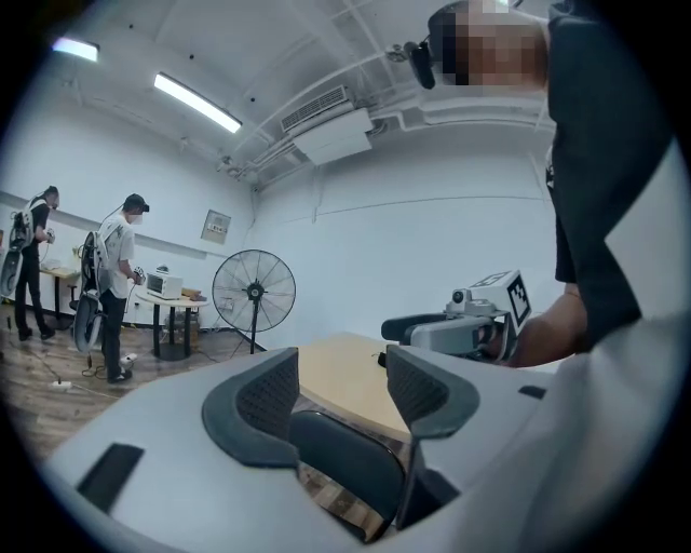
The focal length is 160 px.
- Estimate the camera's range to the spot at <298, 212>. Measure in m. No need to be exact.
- approximately 2.50 m
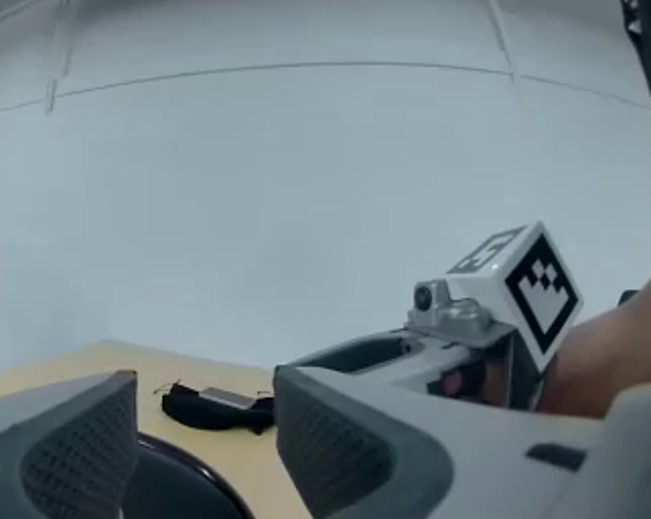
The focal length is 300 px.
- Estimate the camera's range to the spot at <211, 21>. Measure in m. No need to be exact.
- approximately 1.39 m
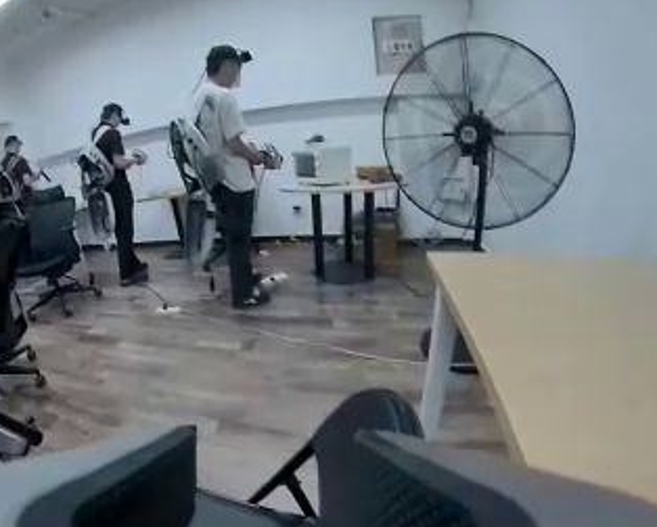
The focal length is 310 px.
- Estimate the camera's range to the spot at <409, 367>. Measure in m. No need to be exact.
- approximately 1.55 m
